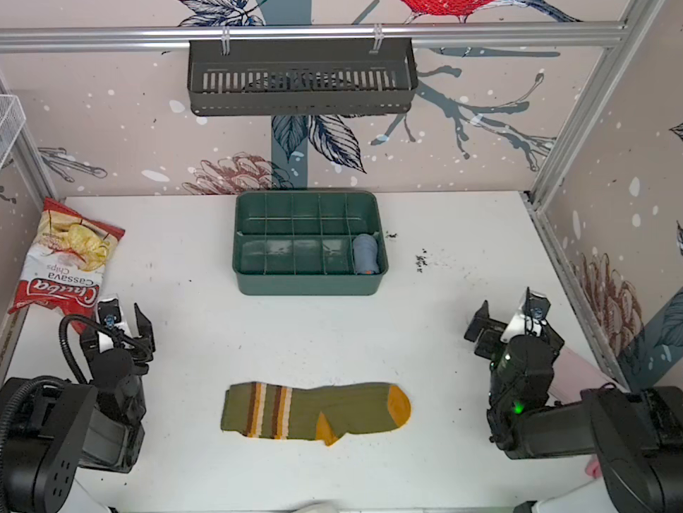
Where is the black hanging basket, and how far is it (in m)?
(228, 76), 0.953 m
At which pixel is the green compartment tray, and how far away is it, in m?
(288, 242), 1.108 m
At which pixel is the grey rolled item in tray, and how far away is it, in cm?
(365, 249), 104.4 cm
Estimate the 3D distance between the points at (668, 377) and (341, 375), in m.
0.55
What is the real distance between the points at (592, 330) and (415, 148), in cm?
52.9
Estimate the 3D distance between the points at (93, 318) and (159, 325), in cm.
16.6
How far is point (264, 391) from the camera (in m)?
0.91
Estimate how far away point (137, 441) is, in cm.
71.3
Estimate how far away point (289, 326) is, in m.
1.00
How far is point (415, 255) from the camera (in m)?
1.12
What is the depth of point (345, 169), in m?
1.22
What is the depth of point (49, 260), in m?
1.02
